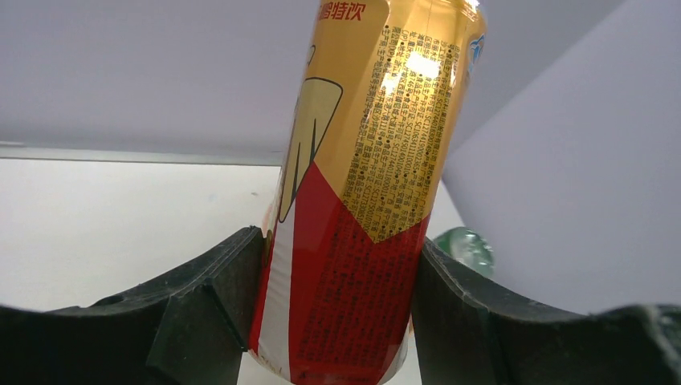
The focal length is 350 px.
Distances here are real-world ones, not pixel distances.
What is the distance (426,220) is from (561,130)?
839mm

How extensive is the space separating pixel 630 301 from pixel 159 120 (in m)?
0.977

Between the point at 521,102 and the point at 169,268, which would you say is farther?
the point at 521,102

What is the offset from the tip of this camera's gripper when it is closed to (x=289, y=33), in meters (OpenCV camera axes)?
(-0.080, -0.266, 0.379)

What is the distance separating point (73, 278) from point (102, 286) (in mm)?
38

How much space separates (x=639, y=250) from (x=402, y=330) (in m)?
0.808

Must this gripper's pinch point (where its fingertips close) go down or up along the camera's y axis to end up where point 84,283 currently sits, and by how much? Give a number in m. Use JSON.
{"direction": "down", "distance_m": 0.106}

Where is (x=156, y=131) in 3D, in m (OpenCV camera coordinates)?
(-0.338, -0.116, 0.618)

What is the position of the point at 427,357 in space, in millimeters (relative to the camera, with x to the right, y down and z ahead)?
(25, 49, 105)

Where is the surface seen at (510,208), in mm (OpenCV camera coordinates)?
(431, 30, 908)

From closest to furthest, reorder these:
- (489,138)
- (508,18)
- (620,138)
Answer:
(508,18) < (620,138) < (489,138)

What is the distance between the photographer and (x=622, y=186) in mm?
702

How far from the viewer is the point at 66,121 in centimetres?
54.1

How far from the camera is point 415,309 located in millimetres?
123

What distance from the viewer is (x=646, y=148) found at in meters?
0.665

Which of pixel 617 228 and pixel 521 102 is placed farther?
pixel 521 102

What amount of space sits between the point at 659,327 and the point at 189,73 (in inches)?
23.96

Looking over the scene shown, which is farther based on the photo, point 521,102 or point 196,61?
point 521,102

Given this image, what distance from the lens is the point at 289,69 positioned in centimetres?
59.1

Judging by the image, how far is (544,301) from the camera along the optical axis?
84.5cm

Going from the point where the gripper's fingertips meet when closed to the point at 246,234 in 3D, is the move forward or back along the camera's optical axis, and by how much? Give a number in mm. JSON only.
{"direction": "back", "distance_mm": 18}

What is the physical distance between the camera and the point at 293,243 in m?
0.110

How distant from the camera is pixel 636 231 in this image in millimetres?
690

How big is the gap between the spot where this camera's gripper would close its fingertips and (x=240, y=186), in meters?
0.583

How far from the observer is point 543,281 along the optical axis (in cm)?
84.6

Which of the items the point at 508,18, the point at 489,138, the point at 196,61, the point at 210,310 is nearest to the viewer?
the point at 210,310

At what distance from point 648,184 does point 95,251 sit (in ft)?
3.207
